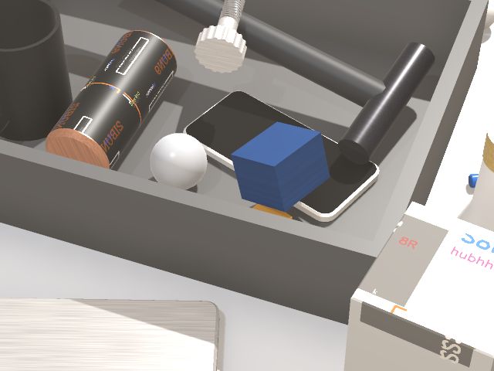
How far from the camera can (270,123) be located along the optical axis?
2.932 feet

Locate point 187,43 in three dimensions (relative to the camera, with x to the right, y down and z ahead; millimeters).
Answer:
(-51, -123, 979)

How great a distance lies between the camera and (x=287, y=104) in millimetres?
922

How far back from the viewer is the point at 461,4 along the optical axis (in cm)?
90.6

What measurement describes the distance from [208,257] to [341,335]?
10.4 cm

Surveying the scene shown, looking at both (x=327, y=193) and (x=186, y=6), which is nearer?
(x=327, y=193)

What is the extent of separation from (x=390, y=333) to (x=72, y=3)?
59.7 centimetres

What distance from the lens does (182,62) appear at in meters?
0.96

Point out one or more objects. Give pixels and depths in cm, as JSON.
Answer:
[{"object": "hammer", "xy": [329, 73], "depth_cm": 87.6}, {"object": "can", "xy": [114, 100], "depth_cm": 85.0}]

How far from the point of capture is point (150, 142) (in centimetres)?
89.1

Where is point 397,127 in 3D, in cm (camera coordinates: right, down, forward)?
(12.0, -4.6, 90.1)

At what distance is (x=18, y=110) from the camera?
87.0 centimetres

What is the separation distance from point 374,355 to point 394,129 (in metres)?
0.39

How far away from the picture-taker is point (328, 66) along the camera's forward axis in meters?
0.88

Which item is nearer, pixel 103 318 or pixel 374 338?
pixel 374 338

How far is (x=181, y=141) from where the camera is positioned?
829mm

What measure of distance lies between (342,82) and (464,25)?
0.344 ft

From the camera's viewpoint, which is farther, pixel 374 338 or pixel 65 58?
pixel 65 58
